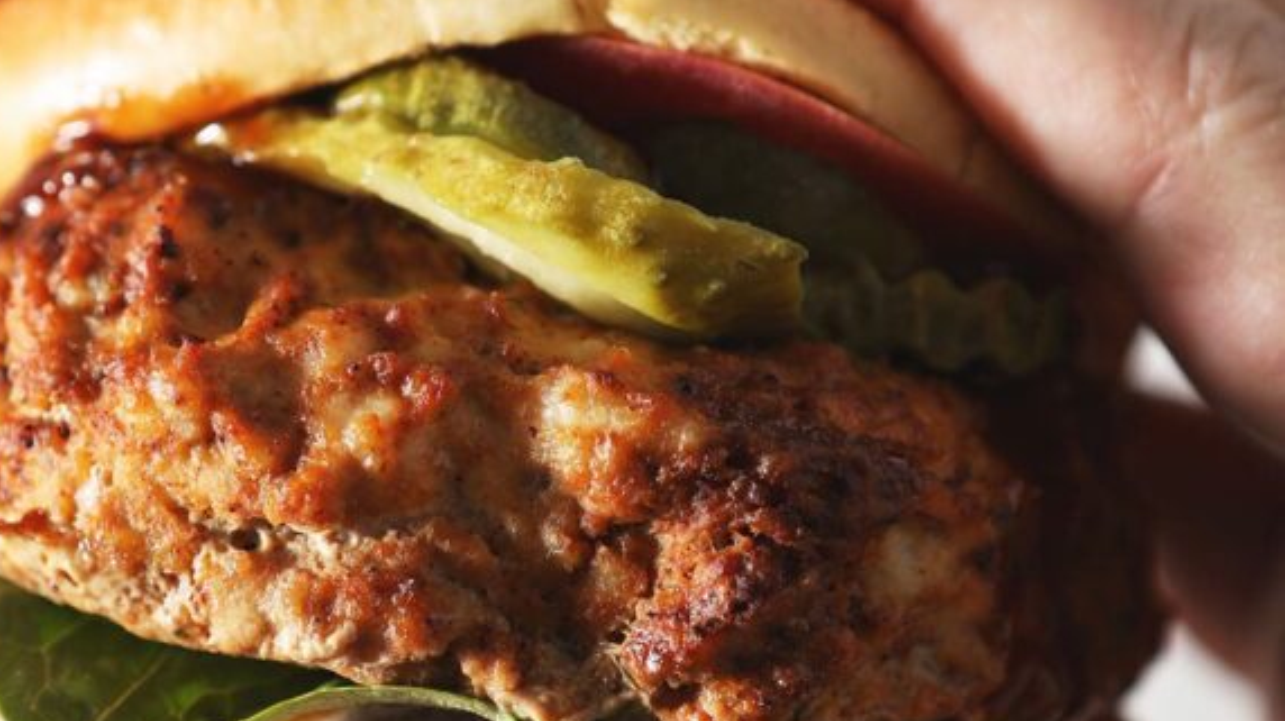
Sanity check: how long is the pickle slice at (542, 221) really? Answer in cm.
approximately 4.8 centimetres
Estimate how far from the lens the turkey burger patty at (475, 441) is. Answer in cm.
approximately 26.3 centimetres
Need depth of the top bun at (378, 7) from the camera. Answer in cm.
approximately 26.8 centimetres
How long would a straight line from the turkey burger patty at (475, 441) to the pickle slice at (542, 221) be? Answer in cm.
approximately 1.8 centimetres
